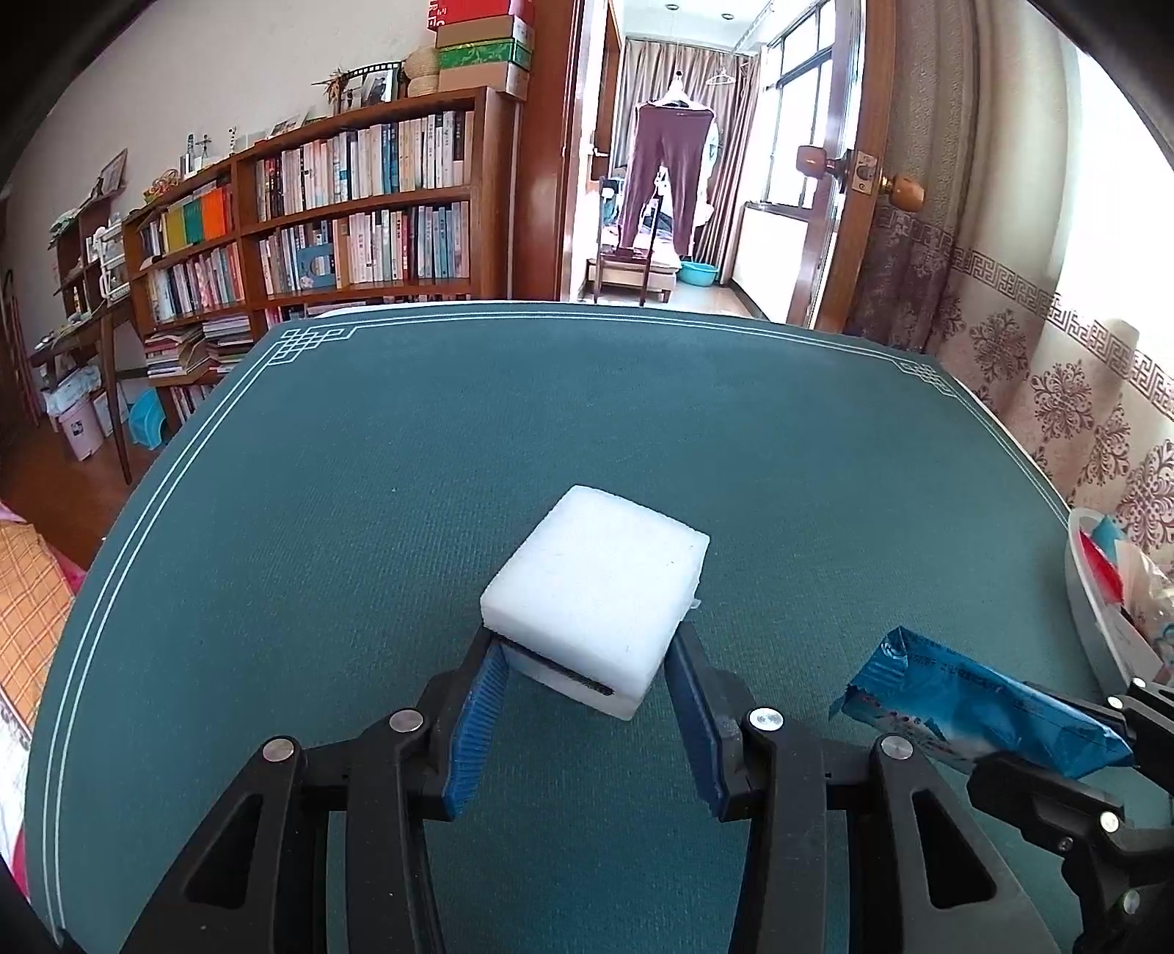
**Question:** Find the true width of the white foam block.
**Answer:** approximately 4.5 centimeters

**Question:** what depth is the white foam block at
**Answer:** approximately 10.9 centimeters

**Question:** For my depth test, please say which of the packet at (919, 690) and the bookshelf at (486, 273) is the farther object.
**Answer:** the bookshelf

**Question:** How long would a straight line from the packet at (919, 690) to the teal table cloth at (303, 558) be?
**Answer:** approximately 23.4 centimeters

